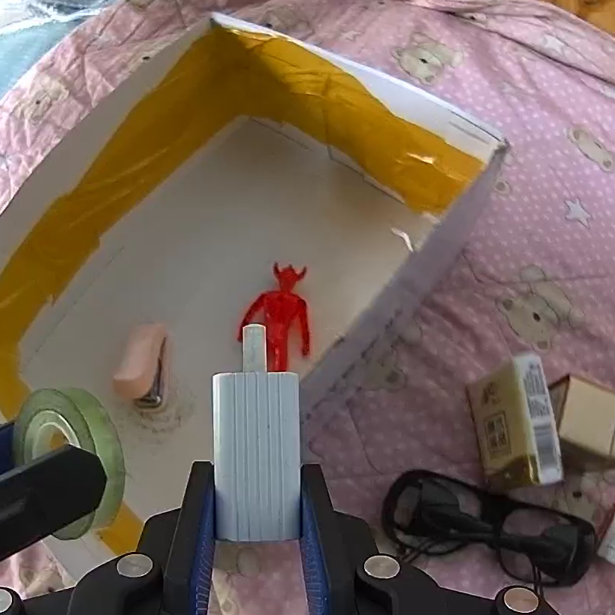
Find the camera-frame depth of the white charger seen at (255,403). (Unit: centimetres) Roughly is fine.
12 cm

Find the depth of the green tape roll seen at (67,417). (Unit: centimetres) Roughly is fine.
13 cm

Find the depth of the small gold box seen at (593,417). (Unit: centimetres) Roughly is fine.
22 cm

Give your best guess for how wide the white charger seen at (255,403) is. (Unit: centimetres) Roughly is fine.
2 cm

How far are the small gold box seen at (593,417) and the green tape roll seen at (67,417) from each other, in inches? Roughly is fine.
11 in

